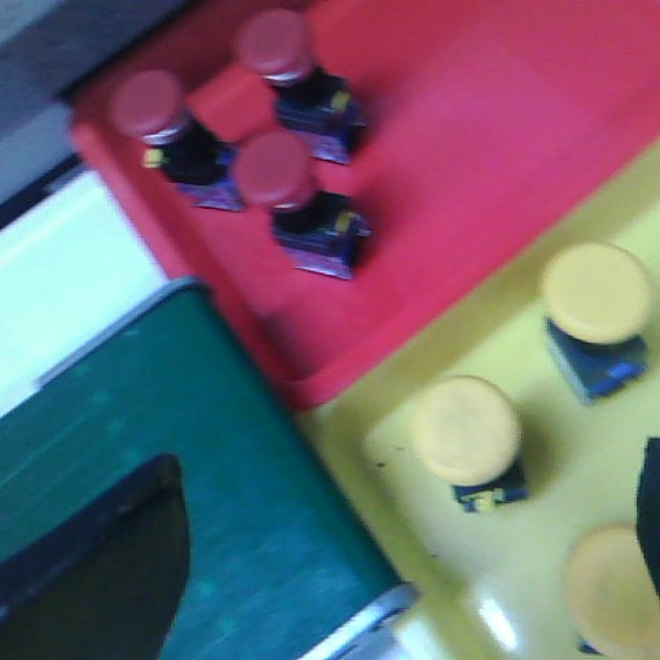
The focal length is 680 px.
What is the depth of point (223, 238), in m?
0.378
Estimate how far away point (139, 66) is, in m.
0.392
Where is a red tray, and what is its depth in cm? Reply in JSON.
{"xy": [506, 106], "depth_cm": 37.1}
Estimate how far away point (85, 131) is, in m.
0.392
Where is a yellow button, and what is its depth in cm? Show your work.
Location: (597, 289)
Edge pixels: (543, 292), (652, 292)
Size in pixels = 652 - 543 = 109 px
Actual size ≈ 3.7 cm
Depth = focal length * actual size / size in pixels = 680 * 3.7 / 109 = 23.1 cm
